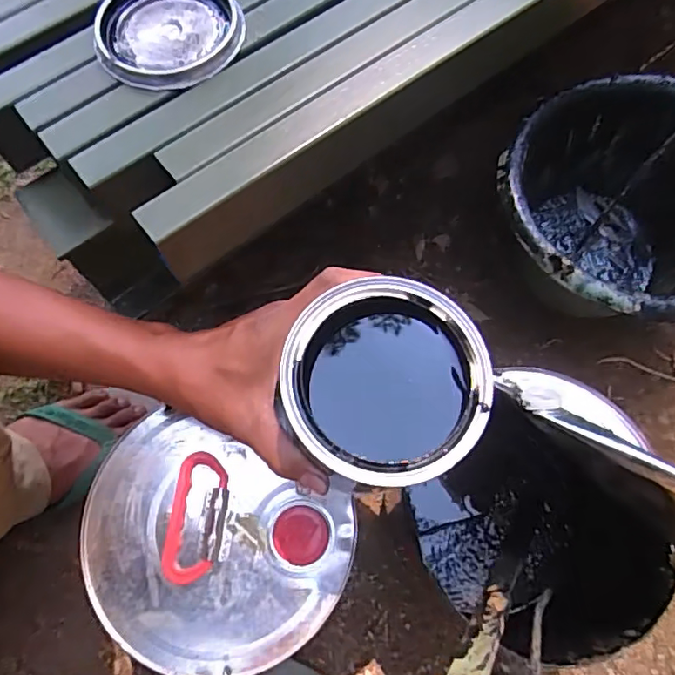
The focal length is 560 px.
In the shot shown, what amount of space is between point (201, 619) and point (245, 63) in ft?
1.234

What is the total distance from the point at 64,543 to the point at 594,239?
66.9 centimetres

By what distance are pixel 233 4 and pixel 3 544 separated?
1.794 feet

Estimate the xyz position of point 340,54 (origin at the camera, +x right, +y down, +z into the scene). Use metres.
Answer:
(0.002, -0.197, 0.384)

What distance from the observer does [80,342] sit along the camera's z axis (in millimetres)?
357

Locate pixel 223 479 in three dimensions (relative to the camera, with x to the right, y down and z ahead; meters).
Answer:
(-0.081, 0.100, 0.406)

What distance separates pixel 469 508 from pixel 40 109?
508 millimetres

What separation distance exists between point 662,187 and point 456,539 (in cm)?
43.7

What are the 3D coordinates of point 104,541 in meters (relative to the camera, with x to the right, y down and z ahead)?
(-0.162, 0.141, 0.397)

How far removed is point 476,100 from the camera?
0.722 metres

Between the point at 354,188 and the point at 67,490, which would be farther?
the point at 354,188

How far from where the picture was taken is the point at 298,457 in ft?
1.100

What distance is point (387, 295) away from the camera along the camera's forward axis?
0.315 m

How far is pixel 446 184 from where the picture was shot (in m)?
0.705

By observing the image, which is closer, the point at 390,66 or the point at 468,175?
the point at 390,66

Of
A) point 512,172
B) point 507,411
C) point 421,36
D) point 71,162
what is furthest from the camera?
point 507,411

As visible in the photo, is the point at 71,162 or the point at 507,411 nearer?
the point at 71,162

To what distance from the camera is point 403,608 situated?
55.6 centimetres

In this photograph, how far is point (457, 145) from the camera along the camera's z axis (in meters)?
0.717

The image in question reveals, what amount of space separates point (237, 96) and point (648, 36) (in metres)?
0.719

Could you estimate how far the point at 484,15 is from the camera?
39.8cm

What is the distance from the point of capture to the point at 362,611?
1.811 ft

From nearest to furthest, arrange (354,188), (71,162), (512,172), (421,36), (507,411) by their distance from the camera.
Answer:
(71,162) < (421,36) < (512,172) < (507,411) < (354,188)
